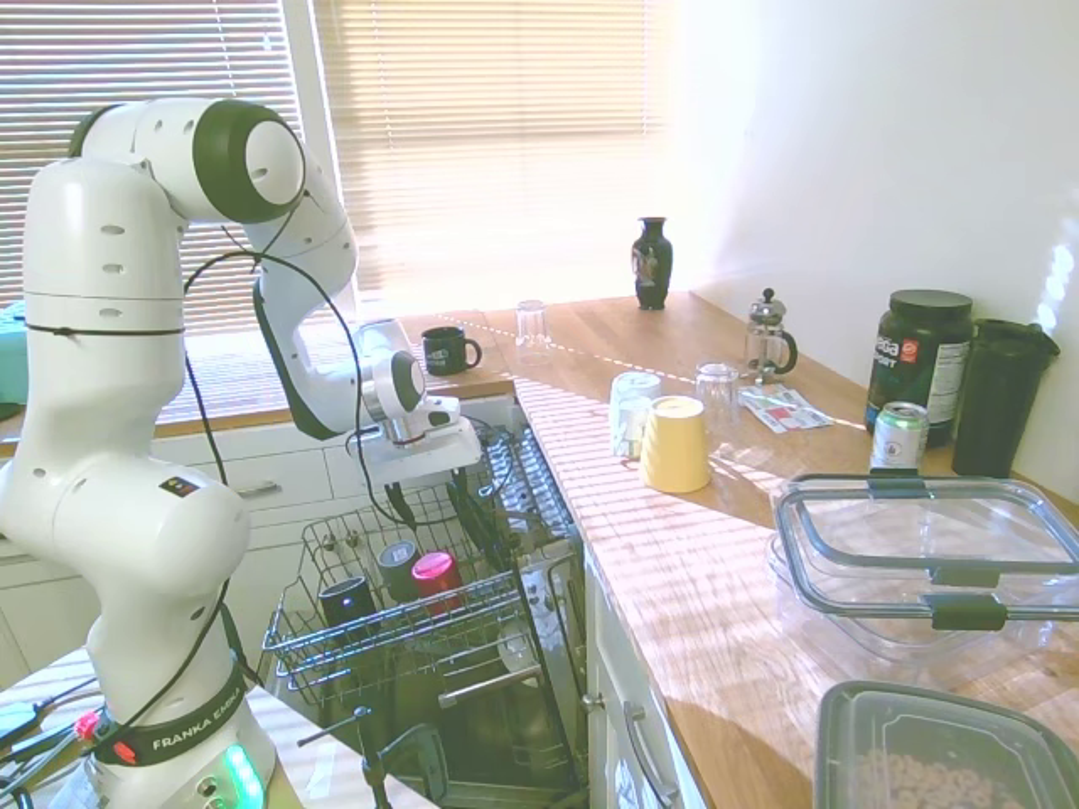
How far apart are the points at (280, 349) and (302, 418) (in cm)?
11.1
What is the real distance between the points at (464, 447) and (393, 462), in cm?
11.6
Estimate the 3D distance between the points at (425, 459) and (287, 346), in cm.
30.8
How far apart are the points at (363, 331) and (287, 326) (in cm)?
17.2
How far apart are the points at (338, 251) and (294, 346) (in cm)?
16.1
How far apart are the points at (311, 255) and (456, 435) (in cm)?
40.1
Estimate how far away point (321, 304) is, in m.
0.767
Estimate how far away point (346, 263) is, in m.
0.746
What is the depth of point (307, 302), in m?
0.758
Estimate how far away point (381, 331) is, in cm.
95.0
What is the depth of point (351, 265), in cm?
75.7
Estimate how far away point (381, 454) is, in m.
1.044
